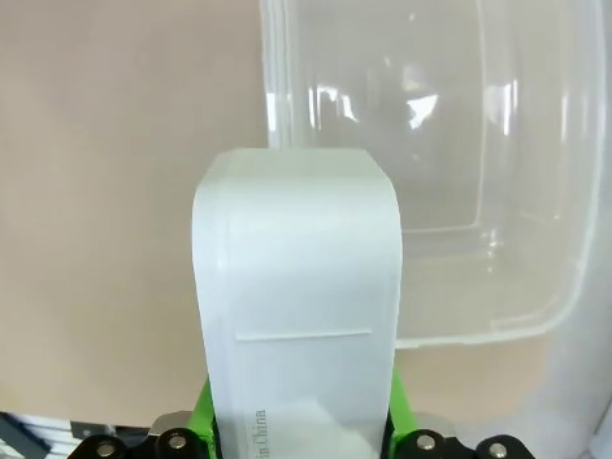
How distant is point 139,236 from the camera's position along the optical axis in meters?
0.389

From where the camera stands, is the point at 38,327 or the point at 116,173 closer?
the point at 116,173

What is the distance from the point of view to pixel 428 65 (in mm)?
348

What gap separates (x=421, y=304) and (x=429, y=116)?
5.80 inches

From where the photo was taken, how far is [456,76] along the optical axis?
35.1 cm

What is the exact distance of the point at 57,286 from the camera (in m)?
0.403

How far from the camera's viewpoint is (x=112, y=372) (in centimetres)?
43.4

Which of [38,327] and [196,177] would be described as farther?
[38,327]

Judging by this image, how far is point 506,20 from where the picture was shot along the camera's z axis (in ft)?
1.098

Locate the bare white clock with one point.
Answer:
[296,319]

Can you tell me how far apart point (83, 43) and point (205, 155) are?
140 mm

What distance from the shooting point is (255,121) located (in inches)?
14.25

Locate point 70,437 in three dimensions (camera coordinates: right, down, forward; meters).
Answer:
(-0.374, 0.331, 0.639)

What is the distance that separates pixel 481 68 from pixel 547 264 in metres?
0.162

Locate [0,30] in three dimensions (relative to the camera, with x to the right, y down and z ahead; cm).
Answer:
(-26.2, -17.7, 32.5)

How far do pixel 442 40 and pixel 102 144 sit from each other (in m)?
0.288

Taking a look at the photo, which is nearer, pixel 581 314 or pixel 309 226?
pixel 309 226

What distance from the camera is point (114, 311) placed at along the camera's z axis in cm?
41.2
